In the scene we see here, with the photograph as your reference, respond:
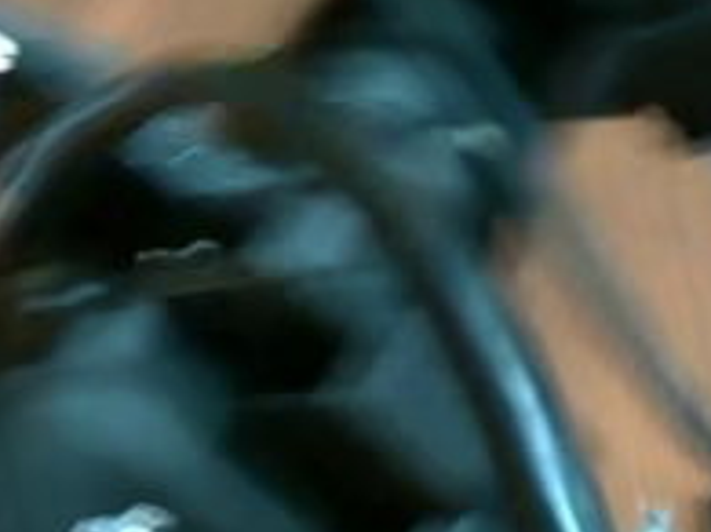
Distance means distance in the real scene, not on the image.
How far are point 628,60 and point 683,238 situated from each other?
566mm

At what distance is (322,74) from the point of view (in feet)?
0.662

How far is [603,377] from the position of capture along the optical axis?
646 millimetres

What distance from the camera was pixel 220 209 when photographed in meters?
0.168

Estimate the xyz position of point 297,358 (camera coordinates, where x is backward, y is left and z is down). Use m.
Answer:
(-0.167, 0.007, 0.012)

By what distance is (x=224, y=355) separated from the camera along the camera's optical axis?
0.557 ft

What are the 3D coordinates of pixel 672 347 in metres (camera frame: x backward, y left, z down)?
(-0.671, -0.182, 0.048)

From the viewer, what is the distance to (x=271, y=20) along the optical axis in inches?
31.45

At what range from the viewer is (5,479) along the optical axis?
0.160 m

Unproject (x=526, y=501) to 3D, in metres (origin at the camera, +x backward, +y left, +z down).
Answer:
(-0.080, -0.012, 0.016)

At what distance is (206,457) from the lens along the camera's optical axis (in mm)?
167

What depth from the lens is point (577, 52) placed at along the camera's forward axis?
20.1 centimetres

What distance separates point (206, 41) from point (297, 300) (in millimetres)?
636

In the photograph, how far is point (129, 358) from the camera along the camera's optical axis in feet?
0.537

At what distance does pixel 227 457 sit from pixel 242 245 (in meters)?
0.028
